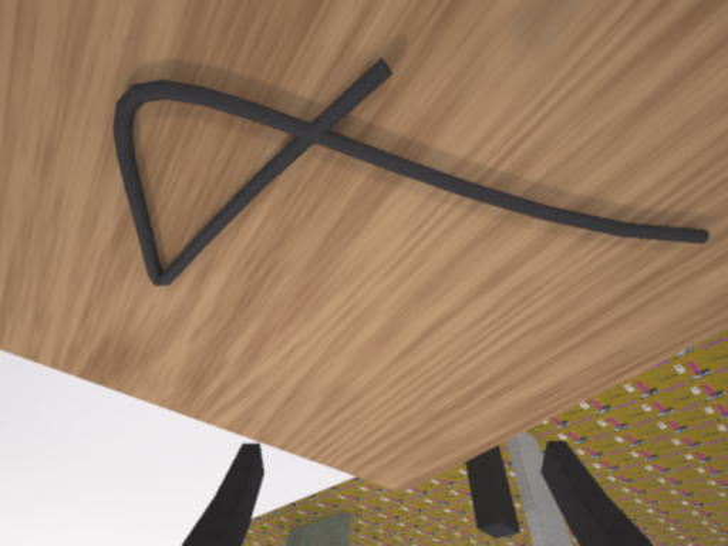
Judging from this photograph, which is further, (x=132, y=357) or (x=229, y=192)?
(x=132, y=357)

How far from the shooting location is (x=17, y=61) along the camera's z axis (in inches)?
4.63

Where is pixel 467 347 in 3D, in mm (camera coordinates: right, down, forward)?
(52, 38, 193)

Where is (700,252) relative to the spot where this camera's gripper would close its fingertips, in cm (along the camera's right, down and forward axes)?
(12.4, -6.3, 4.1)

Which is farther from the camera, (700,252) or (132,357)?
(132,357)

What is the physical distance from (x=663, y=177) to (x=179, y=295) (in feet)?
0.659

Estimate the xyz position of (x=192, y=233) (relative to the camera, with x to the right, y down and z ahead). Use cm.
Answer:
(-7.0, -1.6, 15.5)

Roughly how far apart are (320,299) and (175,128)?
89 mm

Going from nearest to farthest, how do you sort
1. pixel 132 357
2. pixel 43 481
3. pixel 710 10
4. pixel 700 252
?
pixel 710 10
pixel 700 252
pixel 132 357
pixel 43 481

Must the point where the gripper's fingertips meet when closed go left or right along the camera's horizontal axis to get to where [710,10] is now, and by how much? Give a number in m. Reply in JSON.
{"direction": "right", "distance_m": 0.083}

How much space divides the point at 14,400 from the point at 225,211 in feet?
0.716

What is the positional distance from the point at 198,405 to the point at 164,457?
82 mm

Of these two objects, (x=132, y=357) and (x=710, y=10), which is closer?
(x=710, y=10)

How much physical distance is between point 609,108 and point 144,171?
0.525 ft

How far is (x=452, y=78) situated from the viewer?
4.58 inches

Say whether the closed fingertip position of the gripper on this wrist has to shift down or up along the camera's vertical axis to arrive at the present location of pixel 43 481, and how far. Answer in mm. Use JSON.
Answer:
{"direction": "down", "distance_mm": 117}

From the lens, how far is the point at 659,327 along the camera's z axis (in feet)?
0.588

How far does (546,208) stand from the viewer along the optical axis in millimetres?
138

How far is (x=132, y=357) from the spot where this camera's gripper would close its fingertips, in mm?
168

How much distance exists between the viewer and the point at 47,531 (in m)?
0.389

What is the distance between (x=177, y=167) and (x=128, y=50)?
0.037 metres

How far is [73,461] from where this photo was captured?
0.288m

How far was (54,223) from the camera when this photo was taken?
0.154 m

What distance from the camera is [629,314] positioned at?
175mm

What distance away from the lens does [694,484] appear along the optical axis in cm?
201.3

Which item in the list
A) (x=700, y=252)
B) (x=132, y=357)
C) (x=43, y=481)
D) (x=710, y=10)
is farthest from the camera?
(x=43, y=481)

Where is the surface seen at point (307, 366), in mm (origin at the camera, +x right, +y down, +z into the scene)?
(-31, 51, 206)
